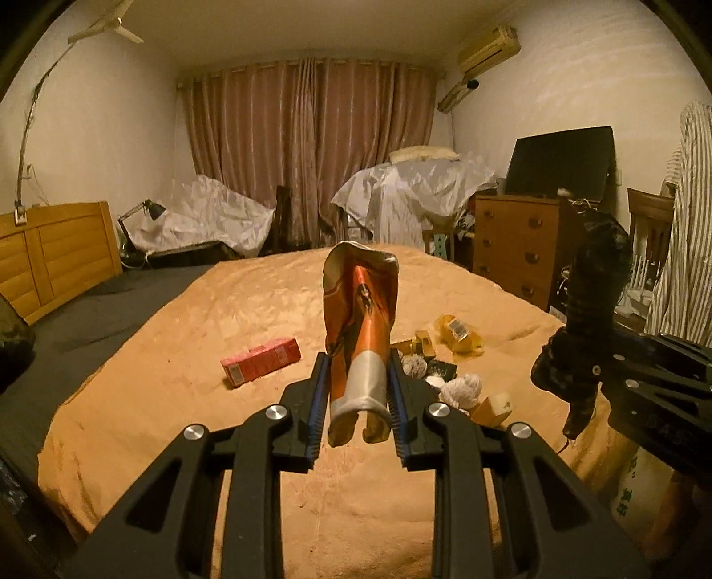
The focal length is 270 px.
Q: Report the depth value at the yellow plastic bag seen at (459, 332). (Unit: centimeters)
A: approx. 44.6 cm
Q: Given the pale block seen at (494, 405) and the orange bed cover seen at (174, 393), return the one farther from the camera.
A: the orange bed cover
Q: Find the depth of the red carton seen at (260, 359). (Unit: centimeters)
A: approx. 41.3 cm
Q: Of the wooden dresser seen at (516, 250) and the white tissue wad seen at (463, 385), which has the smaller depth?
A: the white tissue wad
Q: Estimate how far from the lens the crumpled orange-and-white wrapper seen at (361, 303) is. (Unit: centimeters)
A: approx. 10.5 cm
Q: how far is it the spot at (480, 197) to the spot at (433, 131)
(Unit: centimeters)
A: approx. 139.9 cm
